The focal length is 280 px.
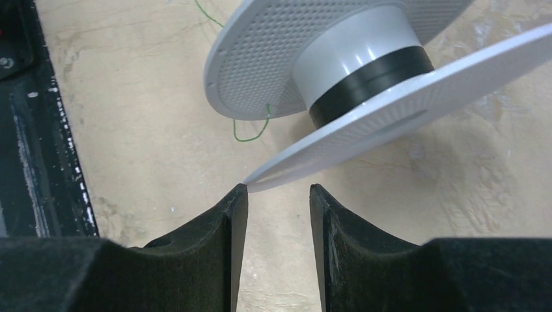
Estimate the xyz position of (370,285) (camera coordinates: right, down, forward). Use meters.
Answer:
(0.017, 0.024, 0.053)

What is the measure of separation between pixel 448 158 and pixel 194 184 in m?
0.261

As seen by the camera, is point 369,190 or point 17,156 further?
point 17,156

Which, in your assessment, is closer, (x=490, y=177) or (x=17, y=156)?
(x=490, y=177)

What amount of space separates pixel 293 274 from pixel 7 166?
37.2cm

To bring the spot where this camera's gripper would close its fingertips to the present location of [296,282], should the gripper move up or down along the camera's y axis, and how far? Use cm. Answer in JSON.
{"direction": "down", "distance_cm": 10.7}

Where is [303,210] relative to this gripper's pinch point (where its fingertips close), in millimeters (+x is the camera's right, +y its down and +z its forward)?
(24, 36, 138)

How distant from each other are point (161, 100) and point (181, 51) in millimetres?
62

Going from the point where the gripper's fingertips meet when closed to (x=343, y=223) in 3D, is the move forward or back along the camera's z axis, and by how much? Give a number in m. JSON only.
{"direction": "back", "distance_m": 0.059}

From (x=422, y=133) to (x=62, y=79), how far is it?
429mm

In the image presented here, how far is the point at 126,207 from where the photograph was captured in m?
0.322

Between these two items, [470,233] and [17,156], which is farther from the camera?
[17,156]

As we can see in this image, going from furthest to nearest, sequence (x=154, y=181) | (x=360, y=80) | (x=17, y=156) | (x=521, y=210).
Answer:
(x=17, y=156) > (x=154, y=181) > (x=521, y=210) > (x=360, y=80)

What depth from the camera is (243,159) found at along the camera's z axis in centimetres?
30.4

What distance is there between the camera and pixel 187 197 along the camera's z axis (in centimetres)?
31.1

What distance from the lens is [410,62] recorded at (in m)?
0.145

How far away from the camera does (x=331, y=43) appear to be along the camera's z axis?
0.144 meters

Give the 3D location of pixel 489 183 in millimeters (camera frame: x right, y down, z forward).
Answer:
(194, 21, 261)

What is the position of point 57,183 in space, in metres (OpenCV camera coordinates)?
(-0.269, 0.028, 0.336)

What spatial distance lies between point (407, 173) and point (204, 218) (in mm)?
231

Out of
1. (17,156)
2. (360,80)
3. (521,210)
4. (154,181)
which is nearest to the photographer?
(360,80)

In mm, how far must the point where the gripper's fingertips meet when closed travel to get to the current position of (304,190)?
143

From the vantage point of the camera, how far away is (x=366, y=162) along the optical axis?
28.1 cm

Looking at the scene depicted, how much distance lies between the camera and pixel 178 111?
0.322 m

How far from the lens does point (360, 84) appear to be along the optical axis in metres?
0.141

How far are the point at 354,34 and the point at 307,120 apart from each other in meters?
0.157

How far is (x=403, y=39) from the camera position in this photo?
0.146 meters
